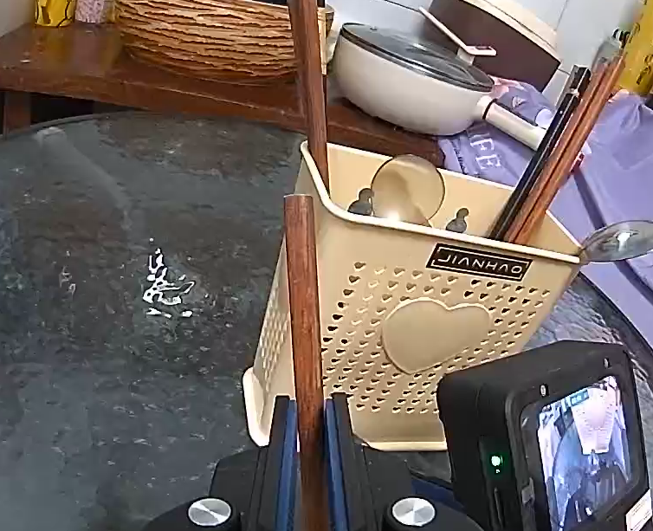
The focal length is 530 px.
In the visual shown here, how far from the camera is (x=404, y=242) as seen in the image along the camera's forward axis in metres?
0.211

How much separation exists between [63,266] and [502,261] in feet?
0.982

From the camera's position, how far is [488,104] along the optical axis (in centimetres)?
83.0

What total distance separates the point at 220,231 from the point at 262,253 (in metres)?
0.044

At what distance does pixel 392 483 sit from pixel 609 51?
145.2cm

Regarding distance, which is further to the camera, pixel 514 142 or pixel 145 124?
pixel 514 142

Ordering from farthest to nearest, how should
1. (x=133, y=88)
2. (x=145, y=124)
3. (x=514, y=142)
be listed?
(x=514, y=142) → (x=133, y=88) → (x=145, y=124)

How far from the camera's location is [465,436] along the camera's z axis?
0.456 ft

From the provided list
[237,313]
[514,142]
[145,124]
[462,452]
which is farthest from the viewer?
[514,142]

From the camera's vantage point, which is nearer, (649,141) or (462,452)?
(462,452)

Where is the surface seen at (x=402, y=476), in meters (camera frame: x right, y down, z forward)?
(0.014, 0.039, 0.092)

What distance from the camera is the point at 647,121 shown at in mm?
971

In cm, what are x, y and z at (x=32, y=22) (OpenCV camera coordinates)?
(-58.0, -48.6, 85.9)

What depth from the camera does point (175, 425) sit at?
0.921 feet

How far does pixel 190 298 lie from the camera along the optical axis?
37.4 cm

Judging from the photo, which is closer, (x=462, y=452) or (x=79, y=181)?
(x=462, y=452)

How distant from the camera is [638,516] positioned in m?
0.148

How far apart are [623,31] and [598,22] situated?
8.3 cm

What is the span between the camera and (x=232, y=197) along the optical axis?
512 millimetres

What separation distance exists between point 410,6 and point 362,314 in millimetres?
1108

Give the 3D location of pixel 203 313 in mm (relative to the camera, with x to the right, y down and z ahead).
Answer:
(-86, 33, 365)

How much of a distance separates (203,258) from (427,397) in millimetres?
219

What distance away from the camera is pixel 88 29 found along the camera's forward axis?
900 millimetres
